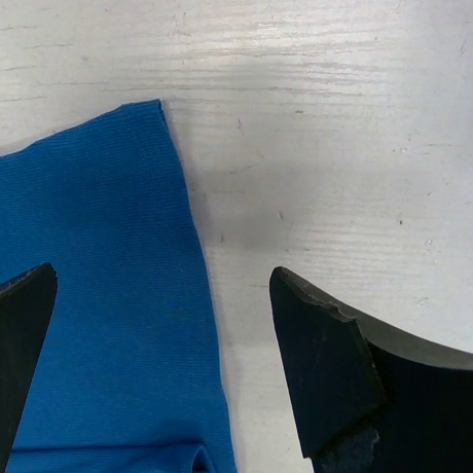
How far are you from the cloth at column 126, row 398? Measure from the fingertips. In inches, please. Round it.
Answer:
Looks like 5 in.
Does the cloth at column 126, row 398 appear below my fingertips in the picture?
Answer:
Yes.
